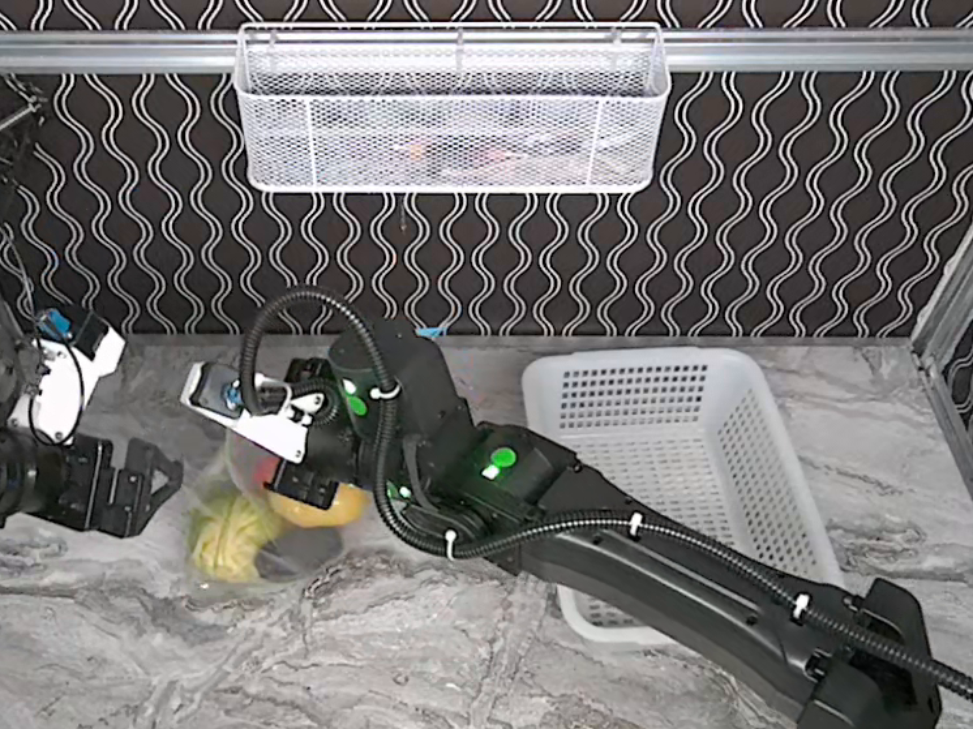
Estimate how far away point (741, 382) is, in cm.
107.3
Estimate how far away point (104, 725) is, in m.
0.918
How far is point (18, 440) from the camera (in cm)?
63.5
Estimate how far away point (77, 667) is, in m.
0.956
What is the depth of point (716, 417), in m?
1.117
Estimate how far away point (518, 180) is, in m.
0.925
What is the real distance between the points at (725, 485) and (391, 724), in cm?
45.6
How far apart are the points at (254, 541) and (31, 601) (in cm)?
25.5
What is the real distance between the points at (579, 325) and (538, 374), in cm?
22.8
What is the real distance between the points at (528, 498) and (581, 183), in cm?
46.0
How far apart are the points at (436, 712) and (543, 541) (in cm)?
42.0
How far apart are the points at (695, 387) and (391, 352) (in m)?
0.606
